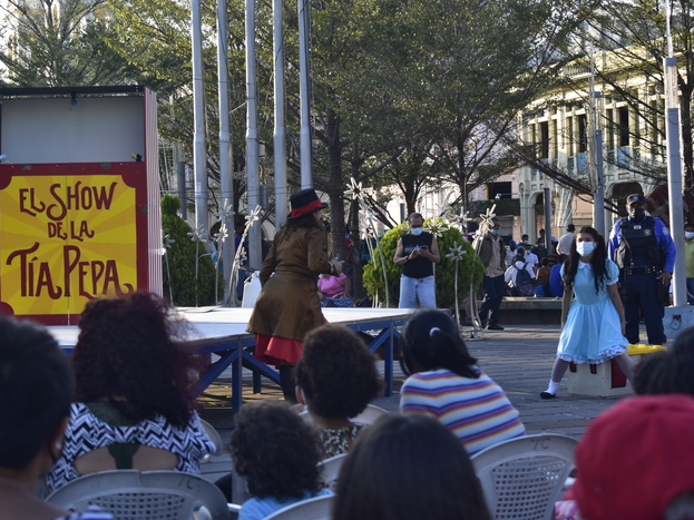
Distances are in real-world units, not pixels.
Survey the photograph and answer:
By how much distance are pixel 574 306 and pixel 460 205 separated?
1798 centimetres

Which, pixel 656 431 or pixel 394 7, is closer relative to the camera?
pixel 656 431

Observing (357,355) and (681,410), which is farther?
(357,355)

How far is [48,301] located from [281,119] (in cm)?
1361

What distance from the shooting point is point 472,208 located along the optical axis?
26.7 metres

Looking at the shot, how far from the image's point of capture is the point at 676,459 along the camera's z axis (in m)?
1.59

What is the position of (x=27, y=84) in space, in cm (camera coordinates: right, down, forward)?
(-950, -523, 3053)

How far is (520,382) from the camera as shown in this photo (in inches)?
410

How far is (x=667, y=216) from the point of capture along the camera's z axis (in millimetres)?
19517

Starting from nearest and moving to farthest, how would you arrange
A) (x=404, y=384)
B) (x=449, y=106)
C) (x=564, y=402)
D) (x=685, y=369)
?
(x=685, y=369) < (x=404, y=384) < (x=564, y=402) < (x=449, y=106)

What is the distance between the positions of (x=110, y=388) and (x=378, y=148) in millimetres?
23505

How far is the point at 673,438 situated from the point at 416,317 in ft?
9.41

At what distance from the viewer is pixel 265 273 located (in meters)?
7.98

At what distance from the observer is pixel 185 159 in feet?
128

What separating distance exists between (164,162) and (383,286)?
77.5 ft

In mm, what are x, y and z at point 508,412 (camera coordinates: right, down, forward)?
(638, 602, 4048)

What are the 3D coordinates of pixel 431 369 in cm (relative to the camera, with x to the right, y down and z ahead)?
(36, 46, 431)

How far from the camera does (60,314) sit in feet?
32.3

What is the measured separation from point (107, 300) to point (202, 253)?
1216 cm

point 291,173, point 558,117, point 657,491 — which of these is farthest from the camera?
point 558,117

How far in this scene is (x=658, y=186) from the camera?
21.3 m

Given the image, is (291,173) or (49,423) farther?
(291,173)

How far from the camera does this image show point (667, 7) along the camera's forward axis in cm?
1921
